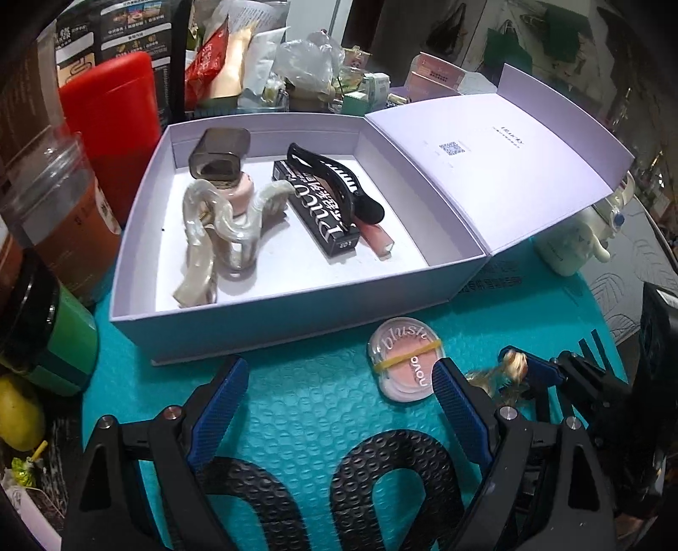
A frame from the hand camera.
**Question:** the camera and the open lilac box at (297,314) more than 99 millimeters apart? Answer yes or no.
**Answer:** Yes

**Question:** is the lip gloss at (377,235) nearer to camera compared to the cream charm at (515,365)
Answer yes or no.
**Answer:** No

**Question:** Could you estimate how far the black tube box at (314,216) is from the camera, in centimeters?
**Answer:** Around 20 centimeters

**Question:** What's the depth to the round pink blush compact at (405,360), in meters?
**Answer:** Around 0.15 meters

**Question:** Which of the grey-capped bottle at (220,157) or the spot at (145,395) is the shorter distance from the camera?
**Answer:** The spot at (145,395)

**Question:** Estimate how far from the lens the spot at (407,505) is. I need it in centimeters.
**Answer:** Around 11 centimeters

